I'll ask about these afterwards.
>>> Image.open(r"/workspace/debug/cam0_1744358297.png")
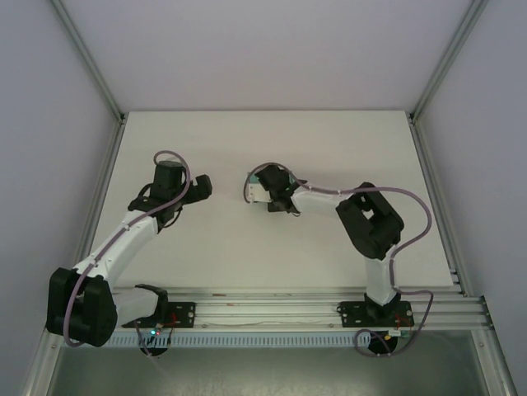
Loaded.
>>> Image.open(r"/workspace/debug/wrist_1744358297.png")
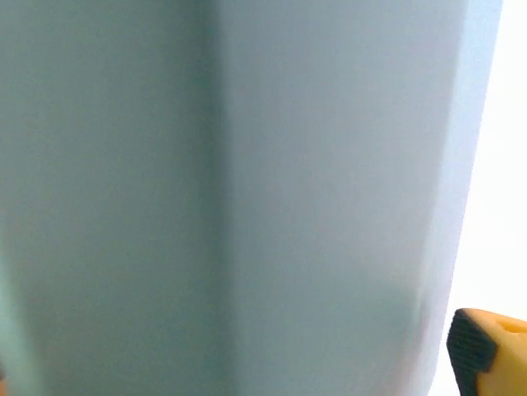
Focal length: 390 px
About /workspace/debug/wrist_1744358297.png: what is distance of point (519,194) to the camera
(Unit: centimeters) about 26.3 cm
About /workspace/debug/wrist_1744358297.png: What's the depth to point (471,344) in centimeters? about 7.8 cm
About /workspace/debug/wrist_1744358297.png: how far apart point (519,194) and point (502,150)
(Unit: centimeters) about 6.5 cm
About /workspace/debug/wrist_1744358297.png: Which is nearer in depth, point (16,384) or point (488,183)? point (16,384)
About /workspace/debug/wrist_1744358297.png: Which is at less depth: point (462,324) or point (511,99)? point (462,324)
